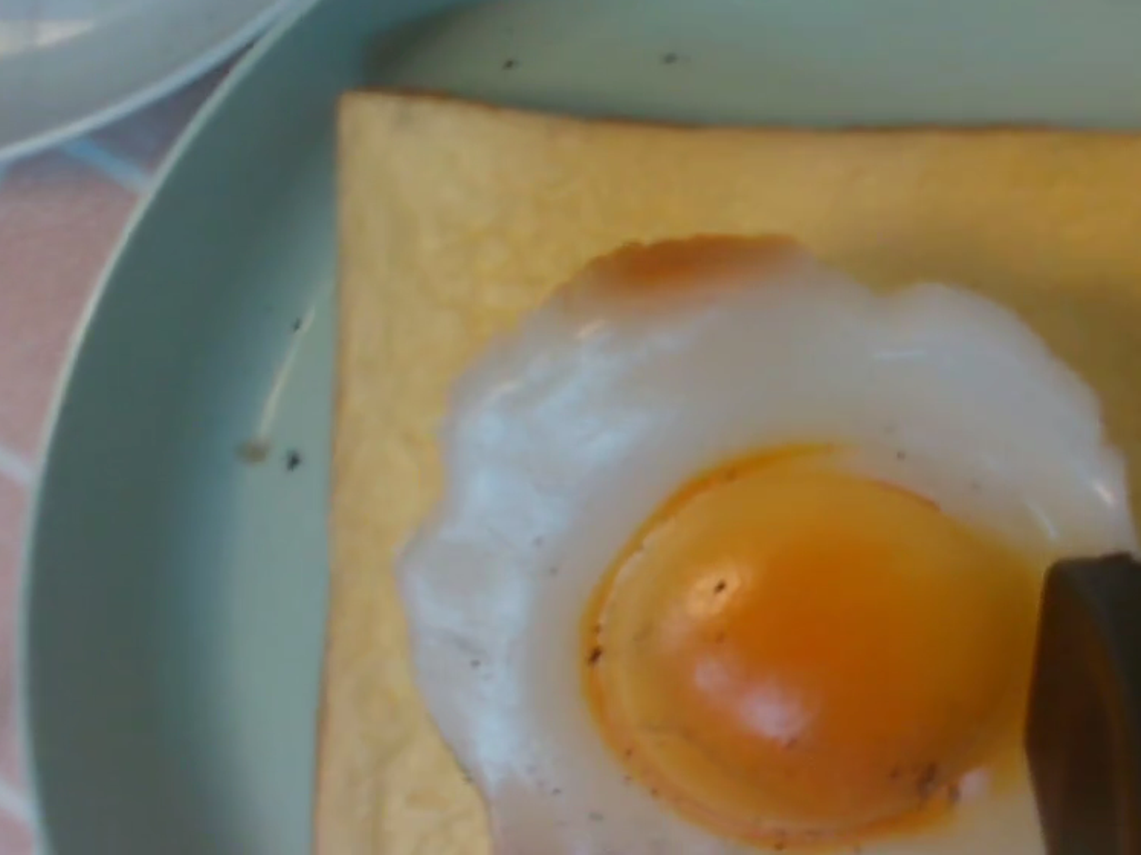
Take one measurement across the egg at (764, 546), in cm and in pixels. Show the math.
True size ≈ 6.3 cm
Endpoints: (405, 546), (1132, 546)
Apparent size = 1132 - 405 = 727 px
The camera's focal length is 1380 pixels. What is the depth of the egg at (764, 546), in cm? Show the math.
Depth = focal length × true size / apparent size = 1380 × 6.3 / 727 = 12.0 cm
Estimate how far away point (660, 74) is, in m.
0.176
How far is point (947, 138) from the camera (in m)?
0.154
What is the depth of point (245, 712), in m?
0.183
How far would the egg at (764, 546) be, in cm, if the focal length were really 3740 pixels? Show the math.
Depth = focal length × true size / apparent size = 3740 × 6.3 / 727 = 32.4 cm
